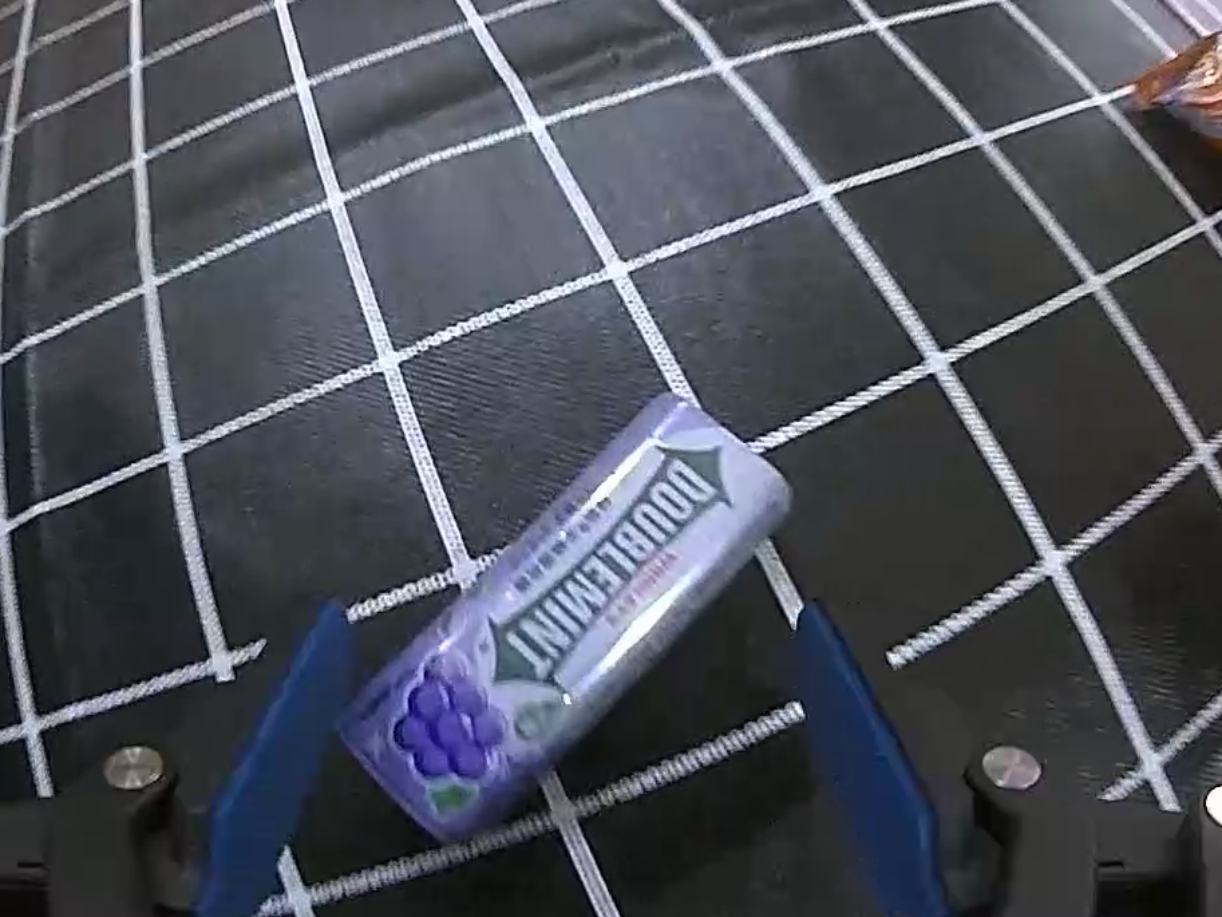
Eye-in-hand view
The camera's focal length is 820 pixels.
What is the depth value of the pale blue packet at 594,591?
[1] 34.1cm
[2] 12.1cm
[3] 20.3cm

2

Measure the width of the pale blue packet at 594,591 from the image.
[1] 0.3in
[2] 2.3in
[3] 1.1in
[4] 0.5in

3

